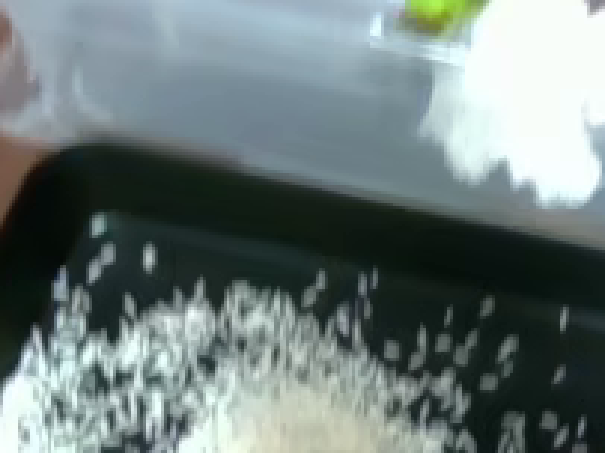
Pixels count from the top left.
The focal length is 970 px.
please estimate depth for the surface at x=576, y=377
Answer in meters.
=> 0.38 m
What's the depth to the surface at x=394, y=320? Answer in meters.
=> 0.40 m
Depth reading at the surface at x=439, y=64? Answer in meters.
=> 0.34 m
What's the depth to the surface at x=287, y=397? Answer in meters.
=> 0.38 m
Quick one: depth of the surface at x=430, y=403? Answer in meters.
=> 0.37 m
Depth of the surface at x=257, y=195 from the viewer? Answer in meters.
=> 0.40 m
